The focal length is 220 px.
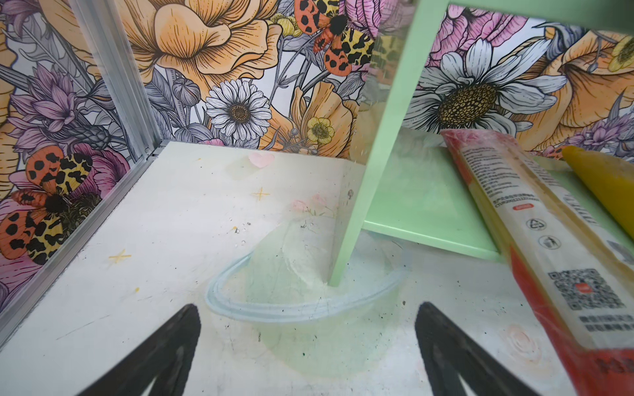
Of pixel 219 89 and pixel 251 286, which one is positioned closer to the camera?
pixel 251 286

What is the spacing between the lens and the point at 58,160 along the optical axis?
307 mm

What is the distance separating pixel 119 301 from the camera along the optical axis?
240mm

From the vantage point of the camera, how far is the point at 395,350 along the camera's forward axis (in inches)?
9.39

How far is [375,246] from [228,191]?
9.82 inches

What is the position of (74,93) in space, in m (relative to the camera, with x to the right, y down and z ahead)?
(-0.341, -0.133, 0.323)

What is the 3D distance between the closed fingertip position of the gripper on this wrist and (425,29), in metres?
0.14

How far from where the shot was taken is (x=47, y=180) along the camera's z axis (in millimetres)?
295

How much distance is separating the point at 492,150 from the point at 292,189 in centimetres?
28.0

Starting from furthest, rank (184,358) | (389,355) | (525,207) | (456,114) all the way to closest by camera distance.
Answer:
(456,114) > (389,355) > (525,207) > (184,358)

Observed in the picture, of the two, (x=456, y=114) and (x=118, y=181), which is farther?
(x=456, y=114)

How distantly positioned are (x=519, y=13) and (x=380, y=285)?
0.880 feet

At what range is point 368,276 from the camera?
295 mm

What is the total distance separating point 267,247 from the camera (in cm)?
30.9

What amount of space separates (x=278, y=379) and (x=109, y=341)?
16.6 centimetres

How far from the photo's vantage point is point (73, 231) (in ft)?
1.11

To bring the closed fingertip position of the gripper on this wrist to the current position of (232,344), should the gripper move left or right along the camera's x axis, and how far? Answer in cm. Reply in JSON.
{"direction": "left", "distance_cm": 7.7}

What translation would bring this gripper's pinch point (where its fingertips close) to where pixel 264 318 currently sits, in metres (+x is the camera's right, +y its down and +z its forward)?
(-0.048, 0.081, 0.151)

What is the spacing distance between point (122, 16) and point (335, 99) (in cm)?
36.8

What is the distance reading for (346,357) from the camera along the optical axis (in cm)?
22.9

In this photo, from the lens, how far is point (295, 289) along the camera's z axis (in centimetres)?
27.1

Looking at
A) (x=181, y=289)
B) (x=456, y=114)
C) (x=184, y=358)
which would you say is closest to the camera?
(x=184, y=358)

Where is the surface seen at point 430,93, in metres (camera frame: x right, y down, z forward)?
(0.231, -0.175, 0.425)

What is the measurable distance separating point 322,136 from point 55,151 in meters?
0.42

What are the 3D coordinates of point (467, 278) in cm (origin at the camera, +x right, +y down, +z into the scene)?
(22.0, 11.4, 31.0)

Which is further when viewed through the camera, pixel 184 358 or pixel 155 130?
pixel 155 130

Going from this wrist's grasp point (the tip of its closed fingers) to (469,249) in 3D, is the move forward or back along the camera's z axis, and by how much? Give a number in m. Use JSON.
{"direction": "forward", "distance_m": 0.093}
